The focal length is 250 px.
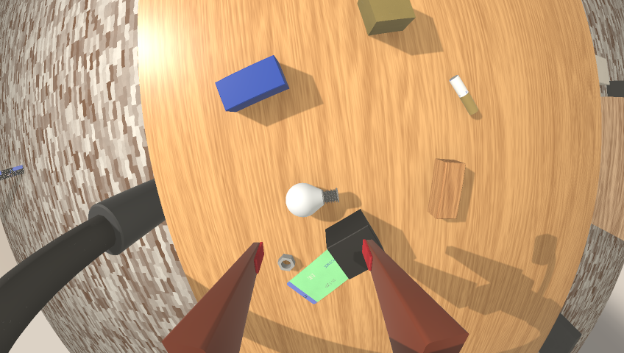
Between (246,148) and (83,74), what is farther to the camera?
(83,74)

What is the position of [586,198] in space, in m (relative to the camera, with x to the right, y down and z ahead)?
(0.563, 0.046, 0.283)

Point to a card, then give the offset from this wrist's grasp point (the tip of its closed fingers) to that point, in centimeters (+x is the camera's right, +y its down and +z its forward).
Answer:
(318, 278), offset (0.9, 8.5, 14.1)

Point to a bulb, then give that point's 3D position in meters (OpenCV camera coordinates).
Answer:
(308, 198), at (-0.003, 0.023, 0.255)

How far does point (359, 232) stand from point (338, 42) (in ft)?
0.683

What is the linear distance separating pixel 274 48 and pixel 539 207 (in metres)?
0.461

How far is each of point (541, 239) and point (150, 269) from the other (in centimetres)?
190.3

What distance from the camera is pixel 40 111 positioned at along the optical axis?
111.6cm

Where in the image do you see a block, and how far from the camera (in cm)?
[446, 188], 25.4 cm

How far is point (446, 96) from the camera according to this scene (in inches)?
10.23

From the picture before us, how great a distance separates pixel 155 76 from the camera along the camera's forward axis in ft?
0.856

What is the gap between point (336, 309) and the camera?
1.077 ft

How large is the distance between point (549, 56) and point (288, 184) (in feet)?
1.494

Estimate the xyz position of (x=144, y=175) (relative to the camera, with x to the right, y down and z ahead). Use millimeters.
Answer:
(-960, -6, 1207)

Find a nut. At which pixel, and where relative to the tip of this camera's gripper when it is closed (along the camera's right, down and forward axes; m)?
(284, 265), offset (-0.036, 0.064, 0.133)

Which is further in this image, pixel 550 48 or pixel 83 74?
pixel 83 74

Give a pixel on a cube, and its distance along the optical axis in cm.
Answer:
(350, 243), 24.9 cm

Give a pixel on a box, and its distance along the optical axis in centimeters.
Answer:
(252, 84), 23.0 centimeters

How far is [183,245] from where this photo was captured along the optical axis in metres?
0.311

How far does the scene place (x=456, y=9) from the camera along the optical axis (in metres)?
0.233

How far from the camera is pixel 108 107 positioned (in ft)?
3.673

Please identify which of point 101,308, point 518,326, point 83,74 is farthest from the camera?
point 101,308

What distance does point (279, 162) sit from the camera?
28.2 cm
